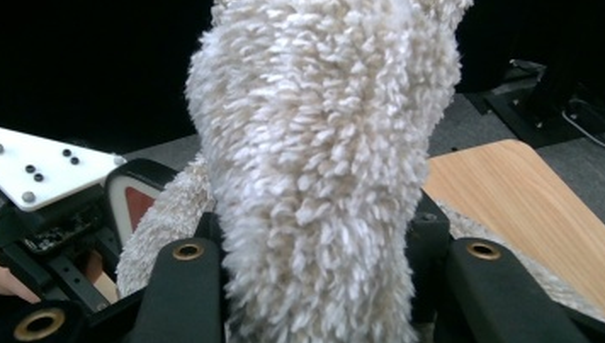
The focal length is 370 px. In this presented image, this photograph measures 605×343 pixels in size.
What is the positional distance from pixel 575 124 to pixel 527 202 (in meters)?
1.148

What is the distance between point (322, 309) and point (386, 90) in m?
0.041

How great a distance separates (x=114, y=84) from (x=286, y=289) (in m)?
1.228

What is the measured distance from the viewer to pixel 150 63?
1.093m

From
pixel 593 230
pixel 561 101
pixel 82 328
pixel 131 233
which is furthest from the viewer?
pixel 561 101

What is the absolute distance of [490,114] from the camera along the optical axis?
1460mm

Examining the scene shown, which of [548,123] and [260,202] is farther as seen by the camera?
[548,123]

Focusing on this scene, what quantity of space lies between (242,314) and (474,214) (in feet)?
1.459

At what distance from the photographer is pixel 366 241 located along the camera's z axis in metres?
0.067

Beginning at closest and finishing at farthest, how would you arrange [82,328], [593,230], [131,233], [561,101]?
[82,328] < [131,233] < [593,230] < [561,101]

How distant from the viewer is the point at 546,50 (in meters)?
1.450

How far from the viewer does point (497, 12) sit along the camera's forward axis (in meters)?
1.112

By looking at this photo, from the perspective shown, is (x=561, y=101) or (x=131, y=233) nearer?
(x=131, y=233)

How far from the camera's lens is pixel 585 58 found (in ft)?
3.927

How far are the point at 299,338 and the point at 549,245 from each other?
1.491 ft

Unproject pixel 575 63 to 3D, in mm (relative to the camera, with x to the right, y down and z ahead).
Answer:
(857, -340, 1204)

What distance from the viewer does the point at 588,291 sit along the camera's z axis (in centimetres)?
38.7

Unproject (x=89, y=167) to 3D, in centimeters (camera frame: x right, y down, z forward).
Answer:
(-12.5, -0.3, 20.9)

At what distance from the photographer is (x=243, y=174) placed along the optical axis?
0.070m

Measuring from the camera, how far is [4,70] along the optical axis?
996mm

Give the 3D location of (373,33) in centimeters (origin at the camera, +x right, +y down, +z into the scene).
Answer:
(1.3, -2.6, 7.0)

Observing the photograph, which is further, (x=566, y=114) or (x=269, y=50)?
(x=566, y=114)

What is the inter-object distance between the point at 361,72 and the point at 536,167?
51.7 cm
